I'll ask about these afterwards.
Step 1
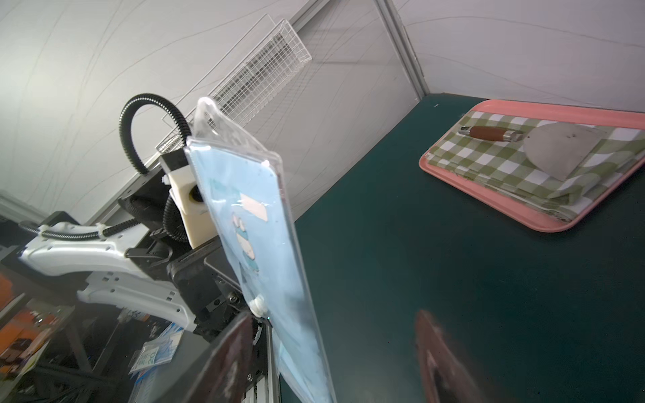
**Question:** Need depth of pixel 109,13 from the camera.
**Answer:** 46.2cm

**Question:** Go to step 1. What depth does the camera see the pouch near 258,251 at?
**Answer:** 11.1cm

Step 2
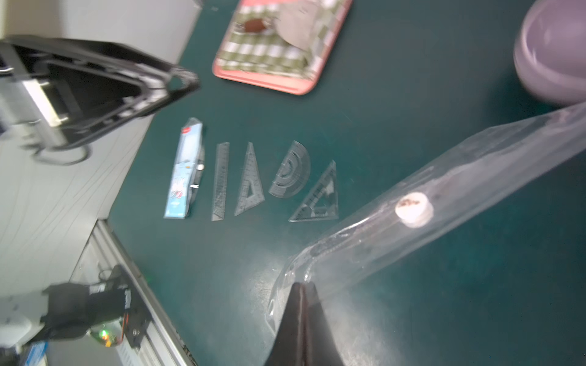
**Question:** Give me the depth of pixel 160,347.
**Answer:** 40.5cm

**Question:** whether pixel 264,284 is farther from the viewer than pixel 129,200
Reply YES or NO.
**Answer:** NO

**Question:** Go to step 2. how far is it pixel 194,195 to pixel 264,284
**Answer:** 26.1cm

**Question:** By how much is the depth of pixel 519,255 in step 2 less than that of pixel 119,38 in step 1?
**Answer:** 26.6cm

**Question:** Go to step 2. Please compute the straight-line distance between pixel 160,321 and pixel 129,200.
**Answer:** 34.7cm

